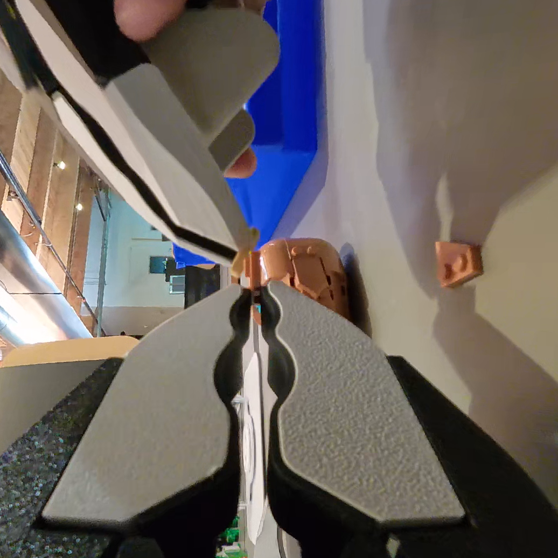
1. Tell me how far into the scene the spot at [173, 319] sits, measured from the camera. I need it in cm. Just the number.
10.6
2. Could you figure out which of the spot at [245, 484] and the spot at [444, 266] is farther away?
spot at [245, 484]
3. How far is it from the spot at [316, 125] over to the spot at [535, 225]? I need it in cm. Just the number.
21.7
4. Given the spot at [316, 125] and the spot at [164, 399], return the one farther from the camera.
spot at [316, 125]
